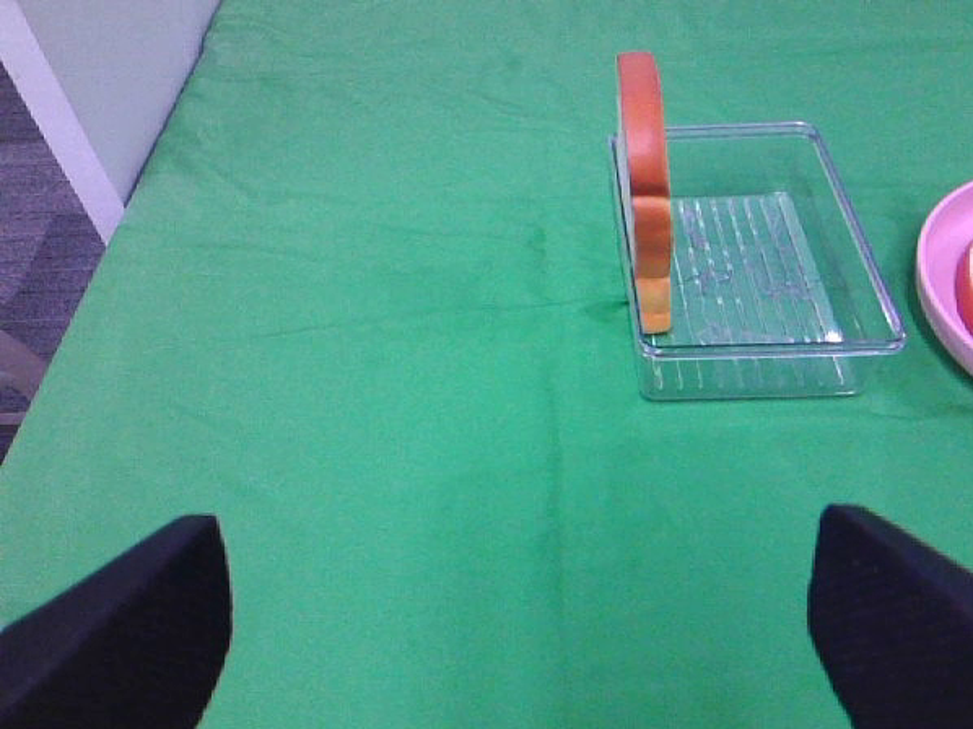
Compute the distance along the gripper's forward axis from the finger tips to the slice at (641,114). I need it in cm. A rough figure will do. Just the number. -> 31
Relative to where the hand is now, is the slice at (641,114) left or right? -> right
